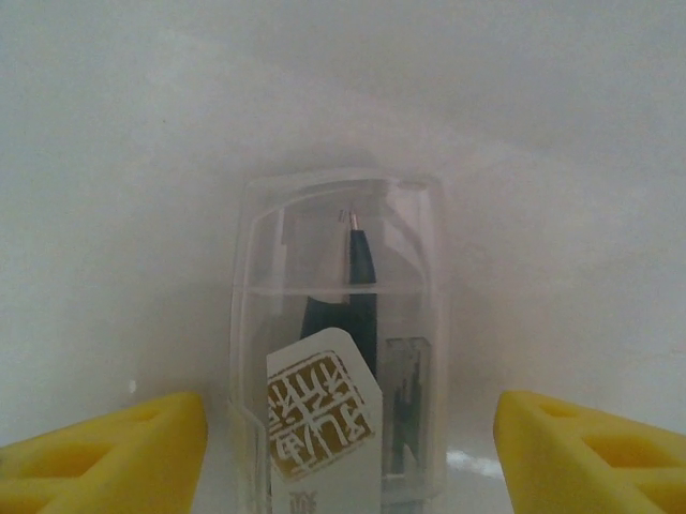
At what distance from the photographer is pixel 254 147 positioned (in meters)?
0.091

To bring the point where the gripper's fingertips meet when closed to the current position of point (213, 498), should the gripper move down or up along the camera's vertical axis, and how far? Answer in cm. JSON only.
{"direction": "down", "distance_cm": 2.4}

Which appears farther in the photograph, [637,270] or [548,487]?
[637,270]

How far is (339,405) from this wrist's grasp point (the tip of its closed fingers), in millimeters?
13

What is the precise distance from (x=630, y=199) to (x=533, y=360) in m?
0.045

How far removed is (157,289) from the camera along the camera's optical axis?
9.3 cm

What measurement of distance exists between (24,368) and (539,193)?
12.4 cm

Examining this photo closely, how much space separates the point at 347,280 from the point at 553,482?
5.2cm

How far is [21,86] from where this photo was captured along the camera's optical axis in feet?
0.281

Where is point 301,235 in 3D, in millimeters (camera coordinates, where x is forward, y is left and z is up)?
(94, 9, 4)

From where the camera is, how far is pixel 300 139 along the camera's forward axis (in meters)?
0.092

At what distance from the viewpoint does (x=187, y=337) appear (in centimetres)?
9.5

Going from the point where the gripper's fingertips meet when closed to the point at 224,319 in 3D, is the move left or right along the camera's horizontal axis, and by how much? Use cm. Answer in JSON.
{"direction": "left", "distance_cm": 2.9}

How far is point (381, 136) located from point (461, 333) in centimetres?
5.0

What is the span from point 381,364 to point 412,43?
0.231ft

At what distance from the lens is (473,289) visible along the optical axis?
99 millimetres

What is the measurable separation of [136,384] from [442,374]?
7.2cm

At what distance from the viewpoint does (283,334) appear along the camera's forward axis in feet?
0.304

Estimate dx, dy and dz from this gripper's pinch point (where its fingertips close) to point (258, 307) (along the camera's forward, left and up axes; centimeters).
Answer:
(0.2, 2.1, 2.3)

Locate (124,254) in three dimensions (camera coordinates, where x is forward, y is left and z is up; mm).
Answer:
(92, 48, 0)

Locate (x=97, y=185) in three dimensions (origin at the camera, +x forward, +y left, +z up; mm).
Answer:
(90, 53, 15)

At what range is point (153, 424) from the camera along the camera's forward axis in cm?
7.5

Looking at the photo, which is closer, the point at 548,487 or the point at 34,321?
the point at 548,487

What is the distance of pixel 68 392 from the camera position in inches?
3.74
